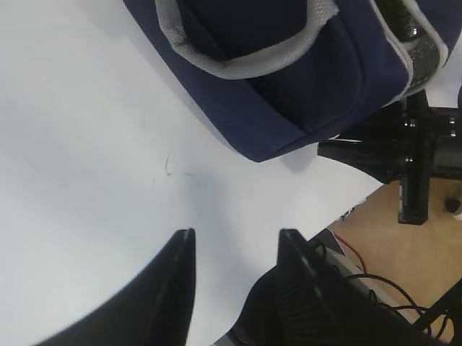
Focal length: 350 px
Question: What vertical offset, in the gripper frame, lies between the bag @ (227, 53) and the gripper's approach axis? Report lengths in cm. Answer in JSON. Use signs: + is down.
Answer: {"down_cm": -5.7}

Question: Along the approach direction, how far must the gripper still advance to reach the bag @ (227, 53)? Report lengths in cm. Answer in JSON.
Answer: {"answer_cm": 15.7}

